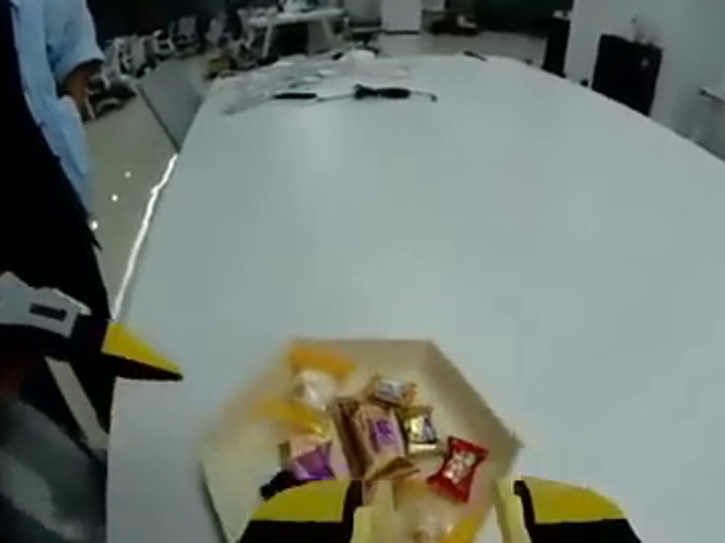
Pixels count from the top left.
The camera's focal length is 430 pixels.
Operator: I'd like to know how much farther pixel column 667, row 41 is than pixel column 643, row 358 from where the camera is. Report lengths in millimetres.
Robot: 1453 mm.
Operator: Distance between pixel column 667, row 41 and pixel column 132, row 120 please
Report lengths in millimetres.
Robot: 5196 mm.
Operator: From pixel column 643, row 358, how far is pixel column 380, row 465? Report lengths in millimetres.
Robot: 266 mm.
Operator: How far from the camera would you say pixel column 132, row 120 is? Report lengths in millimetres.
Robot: 4332 mm.
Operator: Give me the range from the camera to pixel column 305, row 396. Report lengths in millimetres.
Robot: 304 mm.
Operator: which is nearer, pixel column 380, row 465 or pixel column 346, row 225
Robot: Pixel column 380, row 465.
